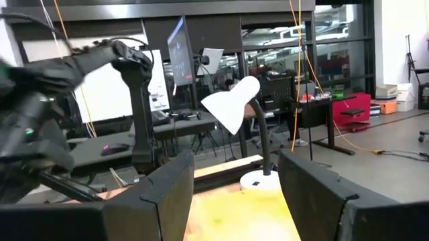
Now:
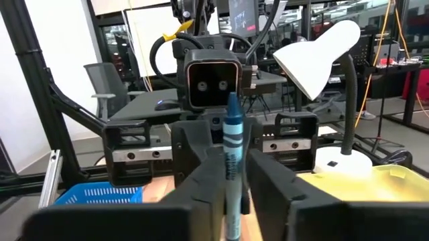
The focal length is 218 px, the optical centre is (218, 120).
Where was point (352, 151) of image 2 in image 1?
[271, 172]
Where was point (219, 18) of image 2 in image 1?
[163, 63]
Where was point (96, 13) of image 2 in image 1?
[30, 60]
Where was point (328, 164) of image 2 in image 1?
[253, 184]
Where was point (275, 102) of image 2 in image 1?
[223, 138]
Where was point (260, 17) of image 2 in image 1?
[197, 66]
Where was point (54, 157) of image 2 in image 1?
out of view
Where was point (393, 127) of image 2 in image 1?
[322, 151]
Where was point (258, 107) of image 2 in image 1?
[207, 144]
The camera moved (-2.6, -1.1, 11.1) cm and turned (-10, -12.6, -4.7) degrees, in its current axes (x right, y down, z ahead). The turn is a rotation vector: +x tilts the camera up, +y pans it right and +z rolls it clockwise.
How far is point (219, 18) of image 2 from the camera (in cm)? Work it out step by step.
Match in image 1: (163, 63)
Lens distortion: small
Without the rotation = (163, 63) rotated by (10, 12.6, 4.7) degrees = (217, 20)
Parallax in x = 217 - 219 = -2 px, too small to triangulate
Depth ≈ 302.7 cm
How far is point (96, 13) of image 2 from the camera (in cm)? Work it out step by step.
Match in image 1: (30, 60)
Lens distortion: small
Without the rotation = (30, 60) rotated by (10, 12.6, 4.7) degrees = (99, 16)
Parallax in x = 99 - 96 = 3 px, too small to triangulate
Depth ≈ 302.7 cm
